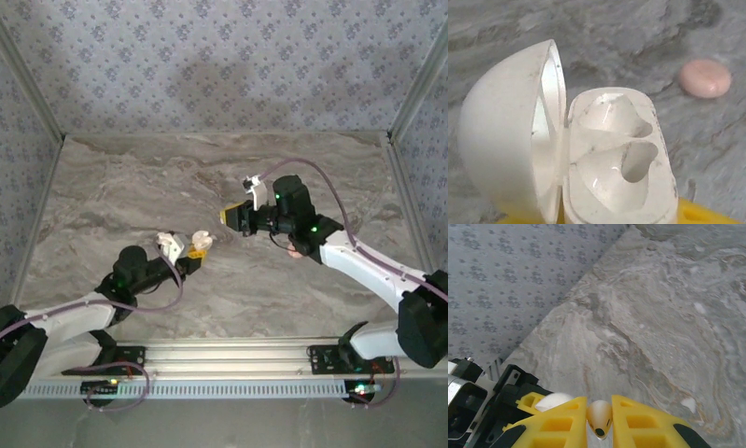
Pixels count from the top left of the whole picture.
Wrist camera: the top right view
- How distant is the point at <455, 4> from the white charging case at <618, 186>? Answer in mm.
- About 488 mm, straight-line.
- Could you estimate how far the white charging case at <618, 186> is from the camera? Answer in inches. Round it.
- About 3 in from the camera.
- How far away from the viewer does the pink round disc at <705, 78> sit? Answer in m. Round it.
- It's about 0.35 m away.
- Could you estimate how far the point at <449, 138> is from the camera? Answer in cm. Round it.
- About 31 cm.
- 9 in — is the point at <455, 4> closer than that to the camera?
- No
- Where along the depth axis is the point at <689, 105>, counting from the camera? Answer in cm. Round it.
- It's 35 cm away.
